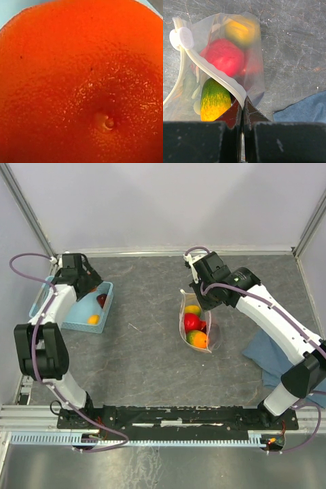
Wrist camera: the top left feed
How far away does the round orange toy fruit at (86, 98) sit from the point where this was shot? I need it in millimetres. 92 mm
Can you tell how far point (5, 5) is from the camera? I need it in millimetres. 246 mm
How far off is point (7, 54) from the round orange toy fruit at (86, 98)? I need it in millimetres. 28 mm
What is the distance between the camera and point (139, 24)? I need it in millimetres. 98 mm
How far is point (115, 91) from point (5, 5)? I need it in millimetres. 179 mm
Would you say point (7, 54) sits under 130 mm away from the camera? yes
